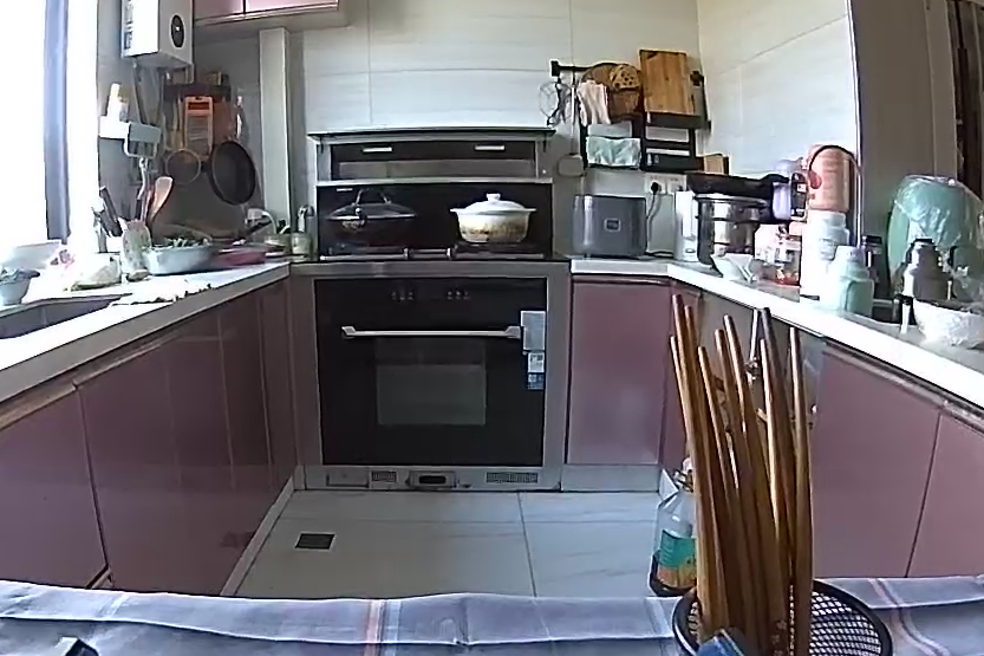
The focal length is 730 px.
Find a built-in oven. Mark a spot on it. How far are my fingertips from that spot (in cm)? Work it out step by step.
Where the fingertips would meet: pixel (398, 625), depth ≈ 13.1 cm
Built-in oven: pixel (436, 361), depth ≈ 235.8 cm
Ahead = object depth - fingertip depth = 235.8 - 13.1 = 222.7 cm
Right of the fingertips ≈ 12.0 cm
Down from the fingertips ≈ -27.5 cm
Distance = sqrt(ahead^2 + right^2 + down^2) = sqrt(222.7^2 + 12.0^2 + (-27.5)^2) = 224.7 cm
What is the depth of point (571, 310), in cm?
225.0
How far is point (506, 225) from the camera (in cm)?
235.1
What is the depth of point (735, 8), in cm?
202.0
